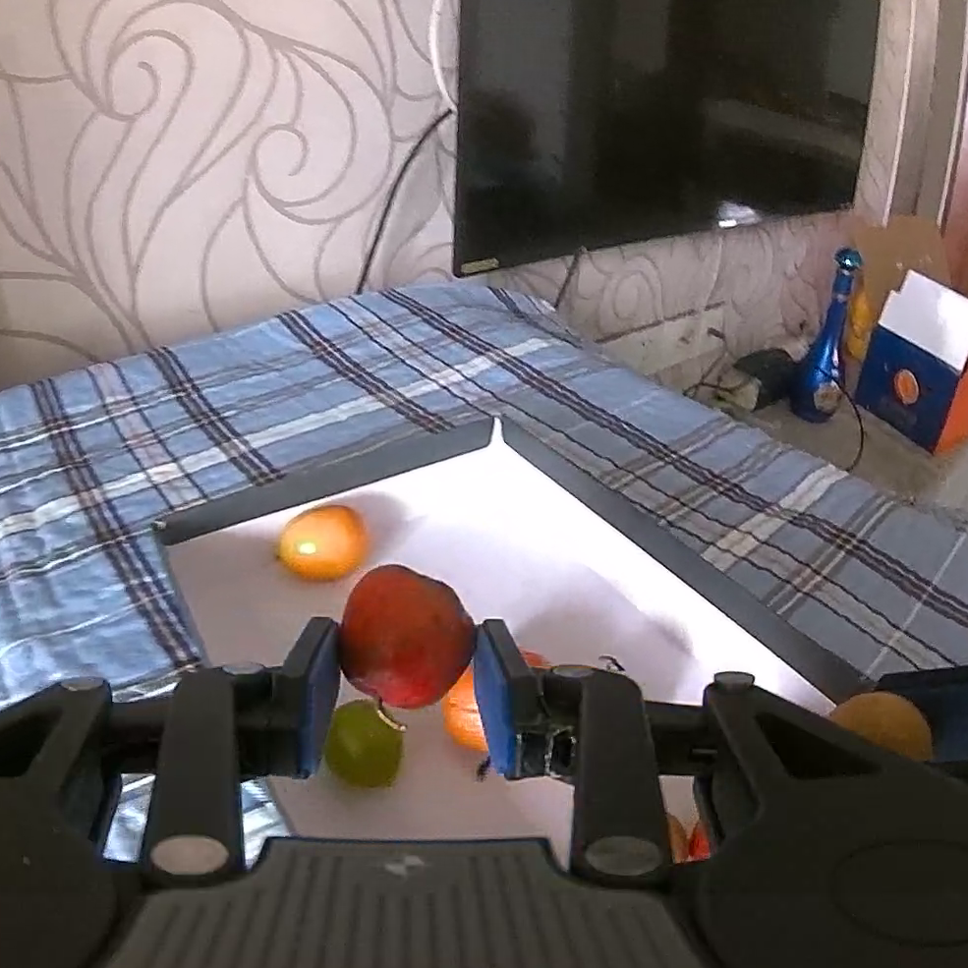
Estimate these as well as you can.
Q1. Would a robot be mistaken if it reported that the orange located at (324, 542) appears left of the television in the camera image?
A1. No.

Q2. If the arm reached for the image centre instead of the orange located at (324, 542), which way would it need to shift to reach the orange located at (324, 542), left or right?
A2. Left.

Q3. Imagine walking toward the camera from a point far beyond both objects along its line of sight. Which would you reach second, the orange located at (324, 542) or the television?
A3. The orange.

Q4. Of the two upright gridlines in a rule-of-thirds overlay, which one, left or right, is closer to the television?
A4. Right.

